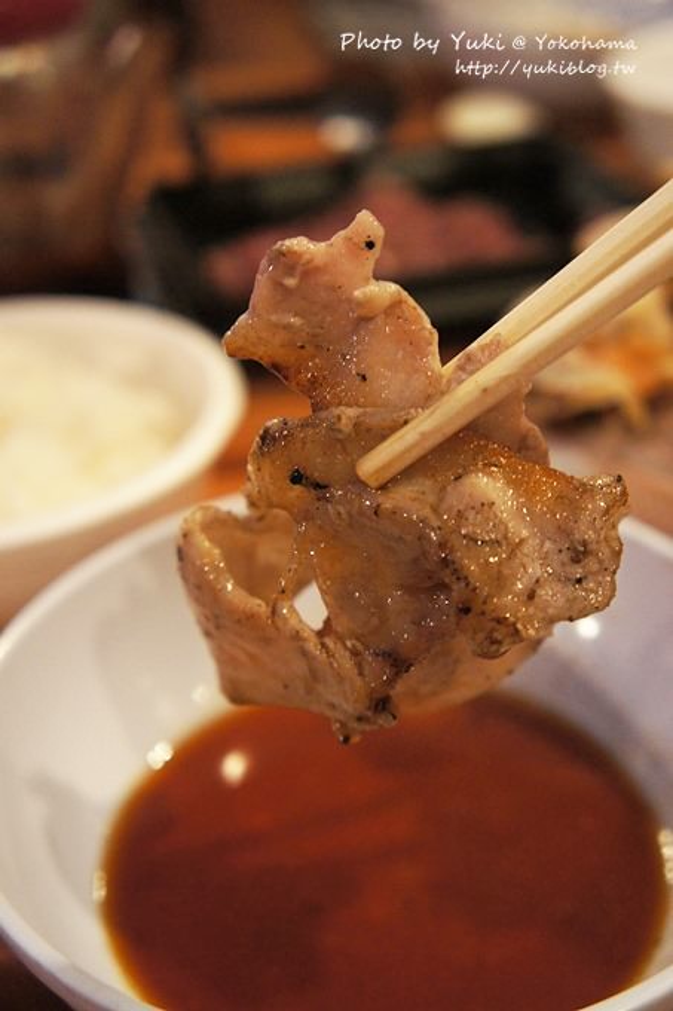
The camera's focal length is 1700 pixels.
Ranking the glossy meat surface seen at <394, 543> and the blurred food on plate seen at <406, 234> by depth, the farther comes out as the blurred food on plate.
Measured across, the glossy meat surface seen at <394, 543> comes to 0.080 m.
